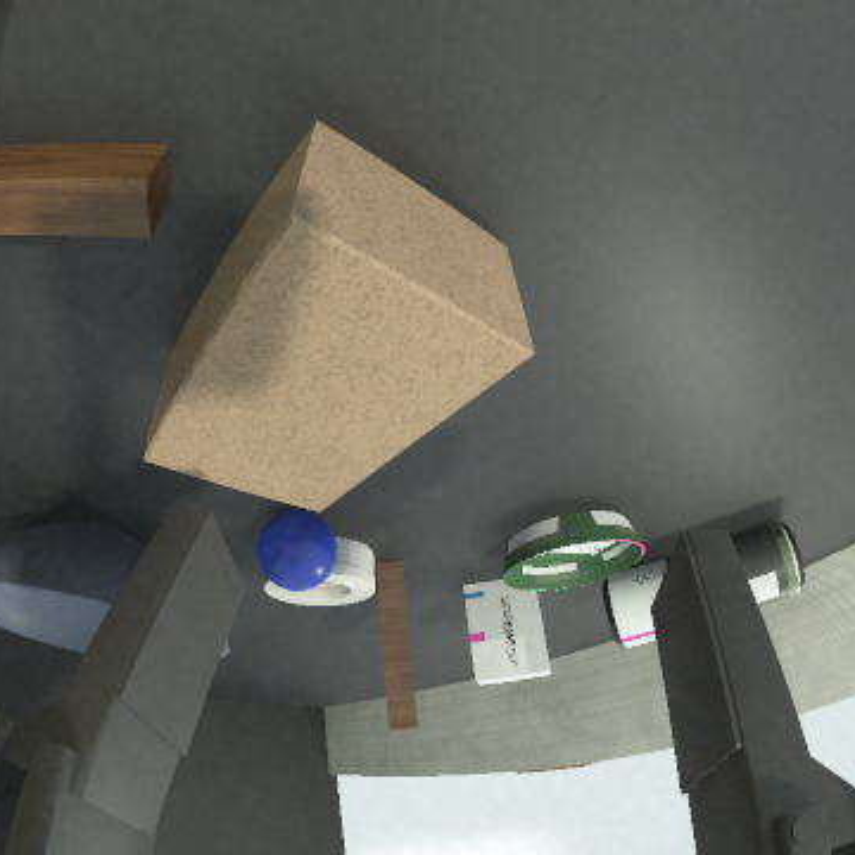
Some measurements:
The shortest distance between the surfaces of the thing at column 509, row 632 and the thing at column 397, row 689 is 0.038 metres.
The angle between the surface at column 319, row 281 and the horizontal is 0 degrees.
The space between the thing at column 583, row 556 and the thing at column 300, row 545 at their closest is 0.088 metres.
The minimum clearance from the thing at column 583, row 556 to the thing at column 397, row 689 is 0.051 metres.
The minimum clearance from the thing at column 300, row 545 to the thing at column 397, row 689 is 0.053 metres.
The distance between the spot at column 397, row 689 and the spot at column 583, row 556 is 0.129 metres.
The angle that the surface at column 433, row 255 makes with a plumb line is 0 degrees.
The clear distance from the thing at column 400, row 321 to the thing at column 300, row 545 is 0.059 metres.
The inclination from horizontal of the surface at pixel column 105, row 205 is 0 degrees.
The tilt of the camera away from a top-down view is 56 degrees.
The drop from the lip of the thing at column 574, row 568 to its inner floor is 0.013 metres.
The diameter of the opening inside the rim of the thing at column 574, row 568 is 0.074 metres.
